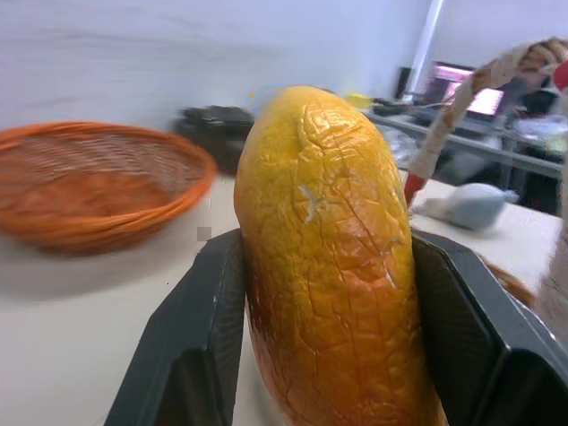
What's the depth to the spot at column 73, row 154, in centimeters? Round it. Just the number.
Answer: 46
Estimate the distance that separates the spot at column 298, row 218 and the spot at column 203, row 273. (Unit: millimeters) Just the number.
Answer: 23
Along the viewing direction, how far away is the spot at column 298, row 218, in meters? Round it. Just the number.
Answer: 0.07
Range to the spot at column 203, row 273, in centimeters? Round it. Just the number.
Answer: 7
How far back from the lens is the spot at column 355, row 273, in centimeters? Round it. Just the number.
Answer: 7
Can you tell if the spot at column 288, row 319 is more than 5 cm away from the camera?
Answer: Yes
